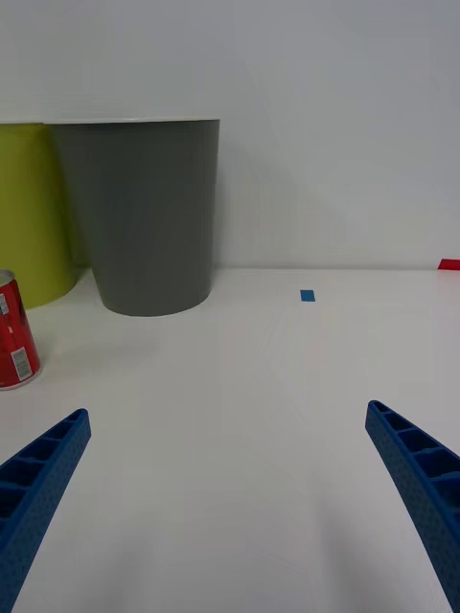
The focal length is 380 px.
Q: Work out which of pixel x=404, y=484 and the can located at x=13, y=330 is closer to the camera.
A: Pixel x=404, y=484 is in front.
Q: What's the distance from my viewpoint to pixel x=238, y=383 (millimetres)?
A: It's about 367mm away.
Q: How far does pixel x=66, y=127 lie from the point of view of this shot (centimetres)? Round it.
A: It's about 39cm away.
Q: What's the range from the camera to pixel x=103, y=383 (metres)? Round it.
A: I'd estimate 0.38m.
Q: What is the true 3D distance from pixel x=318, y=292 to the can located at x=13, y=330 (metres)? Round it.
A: roughly 0.39m
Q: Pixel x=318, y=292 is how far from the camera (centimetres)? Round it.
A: Looks like 54cm.
